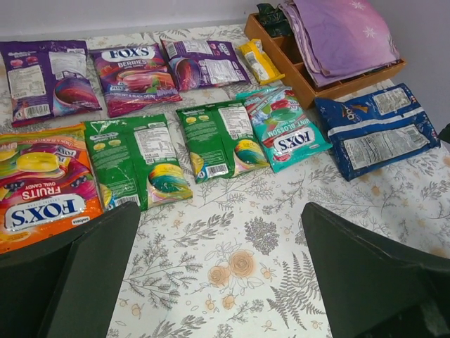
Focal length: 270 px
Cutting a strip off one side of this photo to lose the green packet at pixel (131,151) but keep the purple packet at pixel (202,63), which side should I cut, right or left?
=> left
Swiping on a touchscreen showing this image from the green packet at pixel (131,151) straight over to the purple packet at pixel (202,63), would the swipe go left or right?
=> right
